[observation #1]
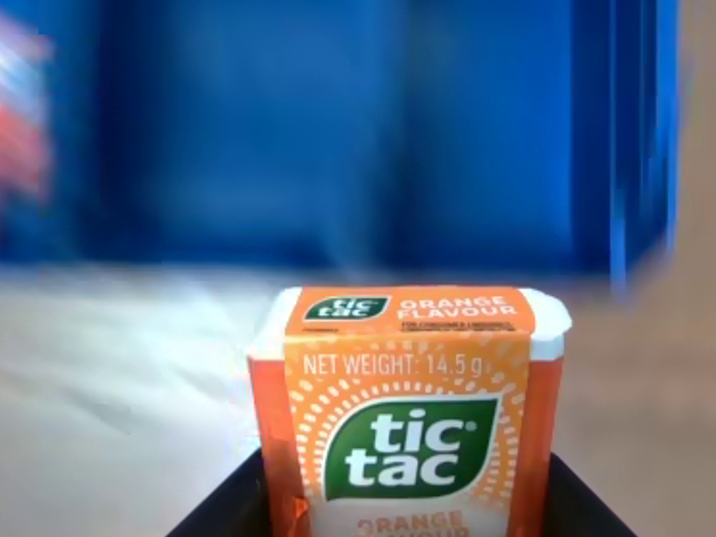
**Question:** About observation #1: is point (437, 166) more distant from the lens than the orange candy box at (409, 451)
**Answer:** yes

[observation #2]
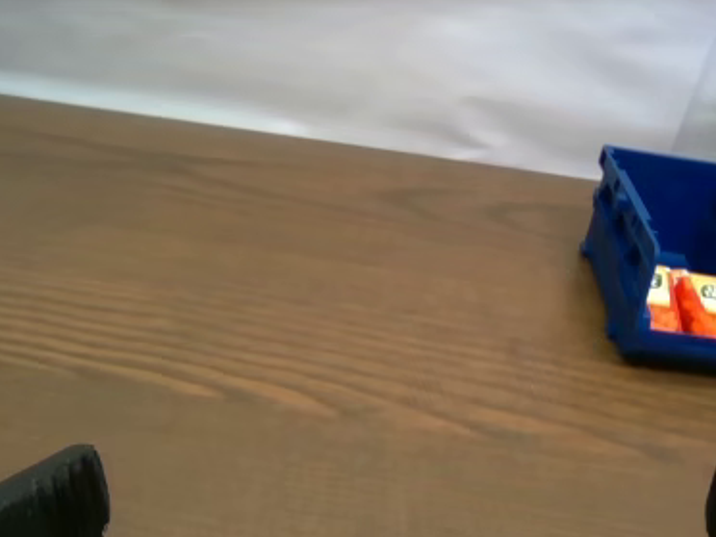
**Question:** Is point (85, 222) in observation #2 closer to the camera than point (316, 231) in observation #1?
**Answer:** no

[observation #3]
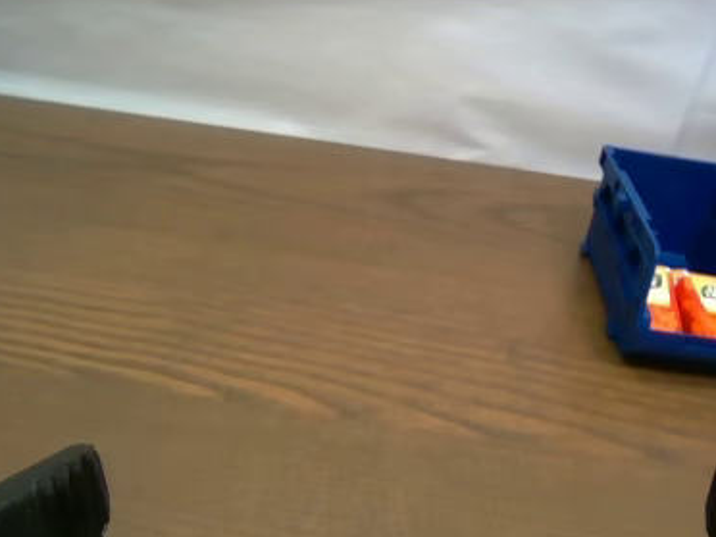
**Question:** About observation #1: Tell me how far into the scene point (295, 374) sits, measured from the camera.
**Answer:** 2.9 in

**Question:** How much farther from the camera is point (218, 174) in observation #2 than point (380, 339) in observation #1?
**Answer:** 18.2 in

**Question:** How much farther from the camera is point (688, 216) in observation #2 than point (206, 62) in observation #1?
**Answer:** 7.1 in

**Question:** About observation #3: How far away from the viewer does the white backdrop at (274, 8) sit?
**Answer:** 21.6 in

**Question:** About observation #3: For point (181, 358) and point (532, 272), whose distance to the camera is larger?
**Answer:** point (532, 272)

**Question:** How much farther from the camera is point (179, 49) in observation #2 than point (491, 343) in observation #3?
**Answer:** 8.1 in

